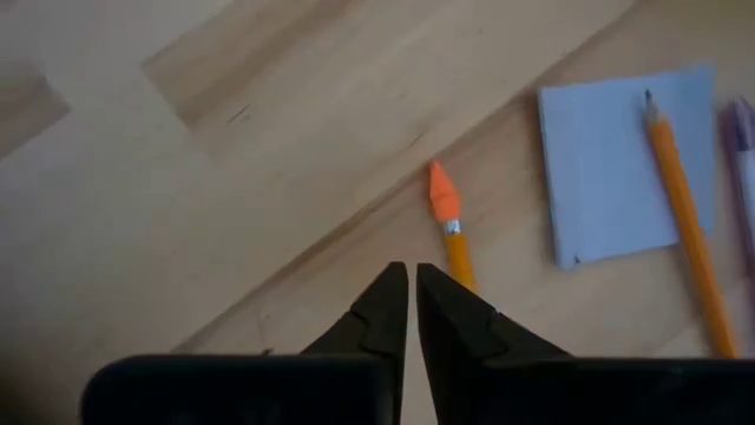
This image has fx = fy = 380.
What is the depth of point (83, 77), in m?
0.139
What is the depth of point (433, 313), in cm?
8.3
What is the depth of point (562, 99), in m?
0.160
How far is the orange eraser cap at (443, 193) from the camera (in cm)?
15.3
